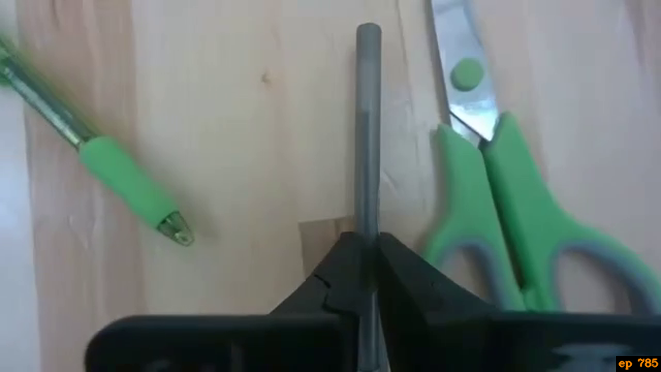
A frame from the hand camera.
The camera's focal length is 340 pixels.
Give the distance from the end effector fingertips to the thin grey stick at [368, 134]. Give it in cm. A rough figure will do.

4 cm

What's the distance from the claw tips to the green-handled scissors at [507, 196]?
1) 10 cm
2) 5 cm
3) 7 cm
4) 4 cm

2)

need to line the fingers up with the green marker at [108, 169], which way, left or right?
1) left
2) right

1)

